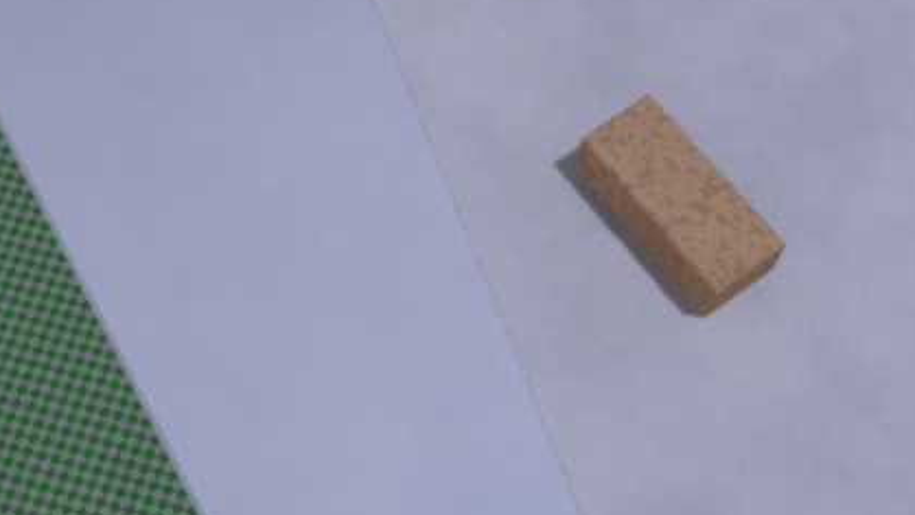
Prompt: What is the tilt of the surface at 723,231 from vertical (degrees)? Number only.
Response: 90

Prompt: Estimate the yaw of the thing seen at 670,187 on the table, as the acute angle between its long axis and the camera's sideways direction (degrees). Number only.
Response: 53

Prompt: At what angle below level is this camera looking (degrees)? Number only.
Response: 65

